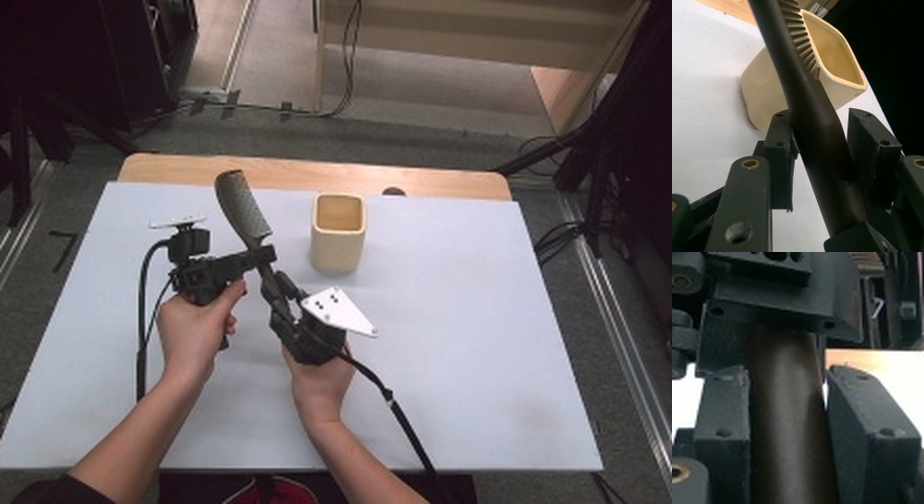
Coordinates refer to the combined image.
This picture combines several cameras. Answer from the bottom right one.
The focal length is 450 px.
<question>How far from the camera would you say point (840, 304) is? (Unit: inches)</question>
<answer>4</answer>
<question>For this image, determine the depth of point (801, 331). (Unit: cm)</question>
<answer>11</answer>
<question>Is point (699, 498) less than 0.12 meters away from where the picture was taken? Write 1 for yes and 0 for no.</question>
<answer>1</answer>
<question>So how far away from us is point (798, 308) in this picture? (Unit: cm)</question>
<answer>10</answer>
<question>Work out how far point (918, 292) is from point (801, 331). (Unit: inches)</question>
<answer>70</answer>
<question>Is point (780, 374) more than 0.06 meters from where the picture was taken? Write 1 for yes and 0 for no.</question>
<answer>1</answer>
